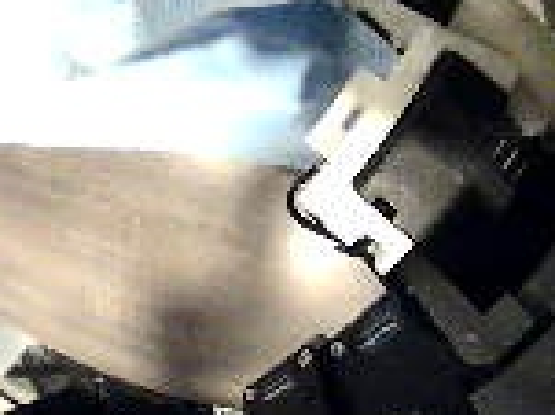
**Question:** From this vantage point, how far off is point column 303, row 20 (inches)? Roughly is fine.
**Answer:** 4 inches.

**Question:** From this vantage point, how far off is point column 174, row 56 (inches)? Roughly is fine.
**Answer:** 5 inches.

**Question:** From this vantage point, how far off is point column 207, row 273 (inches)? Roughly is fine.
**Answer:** 7 inches.

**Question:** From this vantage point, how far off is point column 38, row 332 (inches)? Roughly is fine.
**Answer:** 9 inches.

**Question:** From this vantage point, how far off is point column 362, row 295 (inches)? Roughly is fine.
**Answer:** 7 inches.

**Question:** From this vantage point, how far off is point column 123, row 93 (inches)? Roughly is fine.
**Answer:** 5 inches.

